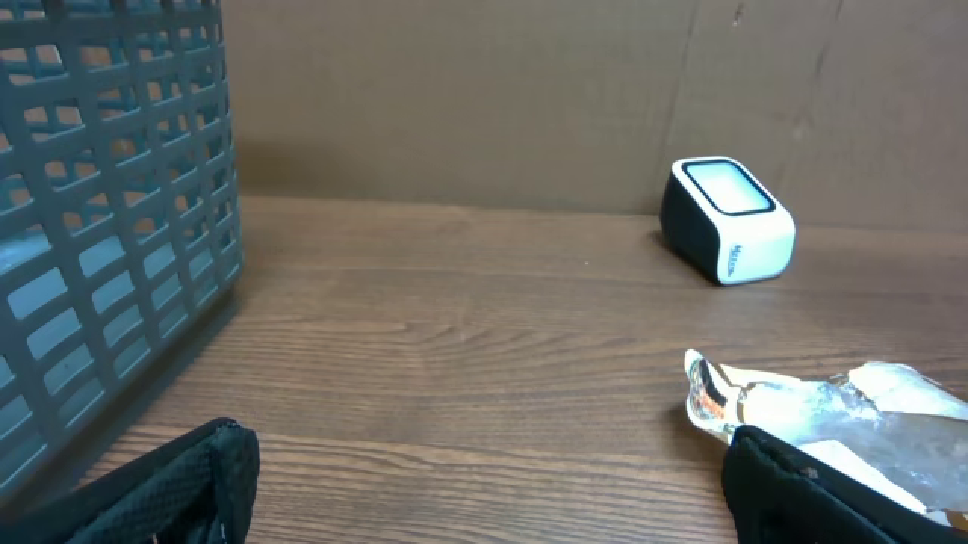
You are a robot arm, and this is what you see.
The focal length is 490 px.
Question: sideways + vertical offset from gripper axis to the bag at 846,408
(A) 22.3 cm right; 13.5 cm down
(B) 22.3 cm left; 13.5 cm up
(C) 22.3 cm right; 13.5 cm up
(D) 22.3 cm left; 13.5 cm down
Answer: A

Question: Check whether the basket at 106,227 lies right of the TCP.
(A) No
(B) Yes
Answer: A

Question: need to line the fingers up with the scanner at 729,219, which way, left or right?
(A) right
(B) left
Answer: A

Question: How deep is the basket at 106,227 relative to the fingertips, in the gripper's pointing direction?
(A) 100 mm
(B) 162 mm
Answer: B

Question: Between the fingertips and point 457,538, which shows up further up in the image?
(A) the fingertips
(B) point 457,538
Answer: A

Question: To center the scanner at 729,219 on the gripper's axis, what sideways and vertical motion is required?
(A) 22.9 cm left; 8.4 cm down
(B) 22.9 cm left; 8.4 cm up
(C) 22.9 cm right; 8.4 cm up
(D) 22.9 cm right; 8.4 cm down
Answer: D

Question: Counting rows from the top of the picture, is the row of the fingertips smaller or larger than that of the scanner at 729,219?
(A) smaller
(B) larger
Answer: B

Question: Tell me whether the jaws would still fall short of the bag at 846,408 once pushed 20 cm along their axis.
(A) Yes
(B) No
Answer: B

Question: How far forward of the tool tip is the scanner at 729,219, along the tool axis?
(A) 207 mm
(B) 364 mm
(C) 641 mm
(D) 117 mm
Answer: B

